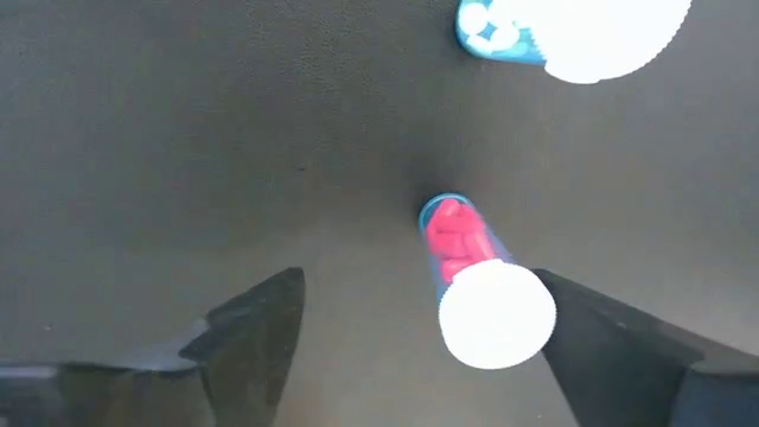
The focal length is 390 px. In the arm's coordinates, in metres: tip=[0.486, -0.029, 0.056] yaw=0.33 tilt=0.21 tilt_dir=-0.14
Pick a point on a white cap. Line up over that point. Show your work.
White cap: at (476, 285)
Spot straight below the gripper: (418, 284)
Error right in the image ~ 0.007 m
Error up in the image ~ 0.014 m
Image right, in the arm's axes = (cos(yaw), sin(yaw)) = (cos(0.33), sin(0.33)) = (0.946, 0.324)
Image up, in the arm's axes = (-sin(yaw), cos(yaw)) = (-0.324, 0.946)
Move = error right * image right + error up * image up = 0.007 * (0.946, 0.324) + 0.014 * (-0.324, 0.946) = (0.002, 0.016) m
Goal = tip + move = (0.486, -0.029) + (0.002, 0.016) = (0.488, -0.013) m
Distance to move = sqrt(0.002**2 + 0.016**2) = 0.016 m
Lined up already (within 0.02 m)? 0.016 < 0.02, so yes
